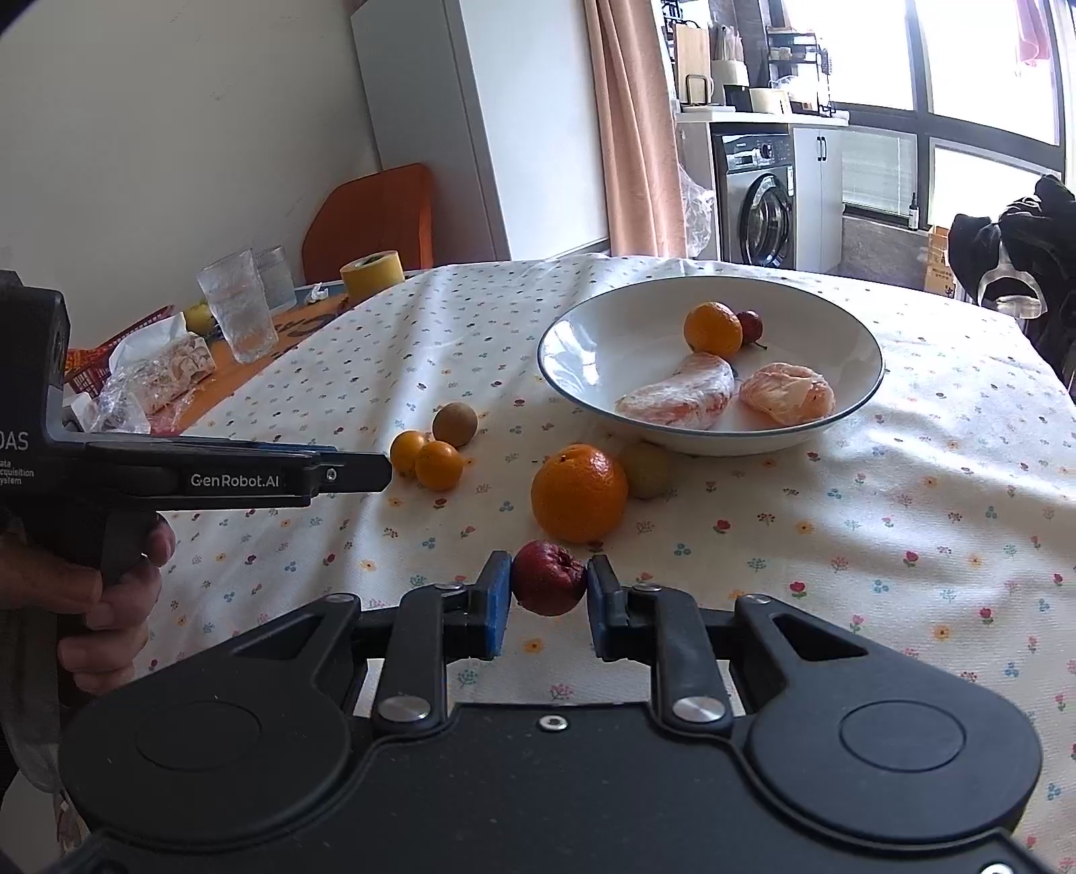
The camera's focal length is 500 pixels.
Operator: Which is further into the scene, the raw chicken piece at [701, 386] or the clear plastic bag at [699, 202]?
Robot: The clear plastic bag
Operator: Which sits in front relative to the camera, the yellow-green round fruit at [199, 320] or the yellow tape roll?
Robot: The yellow tape roll
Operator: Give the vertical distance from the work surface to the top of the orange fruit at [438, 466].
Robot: 0.8 in
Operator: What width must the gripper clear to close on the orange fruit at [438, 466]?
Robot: 1.0 in
